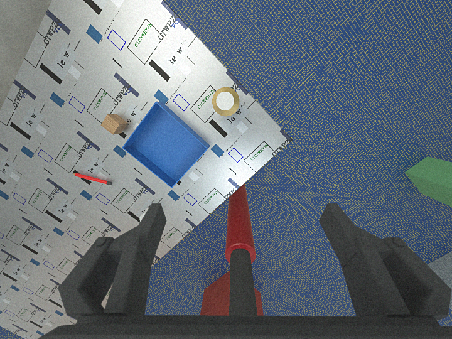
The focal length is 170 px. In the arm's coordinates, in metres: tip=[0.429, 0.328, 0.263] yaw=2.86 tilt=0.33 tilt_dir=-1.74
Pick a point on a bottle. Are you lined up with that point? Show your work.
Bottle: pixel (225, 101)
Spot straight below the gripper: (236, 137)
Offset right in the image ≈ -0.021 m
Offset up in the image ≈ 0.076 m
Image right, in the arm's axes = (cos(yaw), sin(yaw)) = (cos(2.86), sin(2.86)) = (-0.961, 0.278)
Image up, in the arm's axes = (-sin(yaw), cos(yaw)) = (-0.278, -0.961)
Move = offset right * image right + offset up * image up = -0.021 * (-0.961, 0.278) + 0.076 * (-0.278, -0.961) = (-0.001, -0.079) m
Goal = tip + move = (0.429, 0.328) + (-0.001, -0.079) = (0.428, 0.249) m
Distance to move = sqrt((-0.001)^2 + (-0.079)^2) = 0.079 m
Lined up (within 0.02 m)? 0.079 >= 0.02, so no
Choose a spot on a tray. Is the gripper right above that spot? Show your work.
Tray: pixel (165, 144)
Spot straight below the gripper: (236, 137)
Offset right in the image ≈ -0.175 m
Offset up in the image ≈ -0.017 m
Image right, in the arm's axes = (cos(yaw), sin(yaw)) = (cos(2.86), sin(2.86)) = (-0.961, 0.278)
Image up, in the arm's axes = (-sin(yaw), cos(yaw)) = (-0.278, -0.961)
Move = offset right * image right + offset up * image up = -0.175 * (-0.961, 0.278) + (-0.017) * (-0.278, -0.961) = (0.173, -0.032) m
Goal = tip + move = (0.429, 0.328) + (0.173, -0.032) = (0.602, 0.296) m
Distance to move = sqrt(0.173^2 + (-0.032)^2) = 0.176 m
Lined up (within 0.02 m)? 0.176 >= 0.02, so no
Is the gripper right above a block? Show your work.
Block: pixel (113, 123)
Spot straight below the gripper: (236, 137)
Offset right in the image ≈ -0.276 m
Offset up in the image ≈ 0.035 m
Image right, in the arm's axes = (cos(yaw), sin(yaw)) = (cos(2.86), sin(2.86)) = (-0.961, 0.278)
Image up, in the arm's axes = (-sin(yaw), cos(yaw)) = (-0.278, -0.961)
Move = offset right * image right + offset up * image up = -0.276 * (-0.961, 0.278) + 0.035 * (-0.278, -0.961) = (0.256, -0.110) m
Goal = tip + move = (0.429, 0.328) + (0.256, -0.110) = (0.685, 0.218) m
Distance to move = sqrt(0.256^2 + (-0.110)^2) = 0.279 m
Lined up (within 0.02 m)? 0.279 >= 0.02, so no
